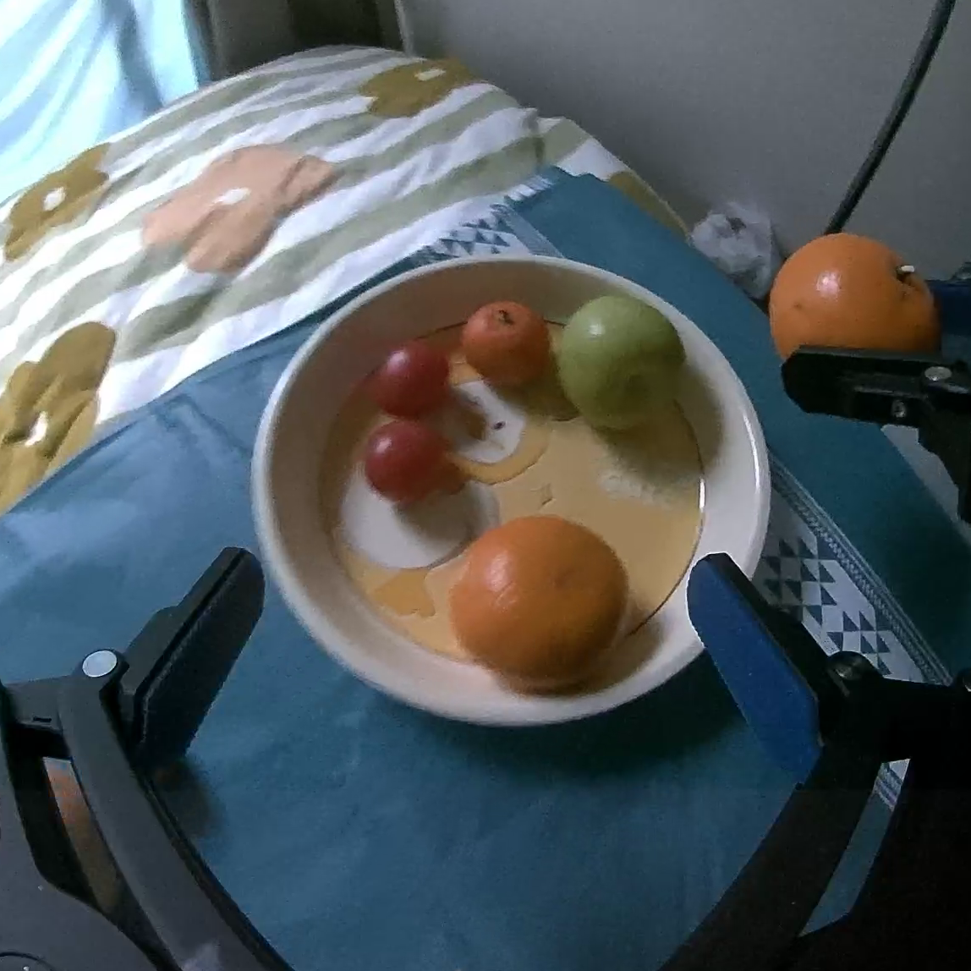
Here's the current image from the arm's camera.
What is the distance between the camera and the green apple?
Answer: ~7.6 inches.
how wide is the green apple, more than 1 inch? Reply YES or NO.
Answer: YES.
For this image, determine the depth of the blue cloth located at (394, 846).
Answer: ~5.4 inches.
Could you work out the distance between the green apple located at (619, 353) and the blue cloth located at (394, 846)?
Answer: ~8.1 inches.
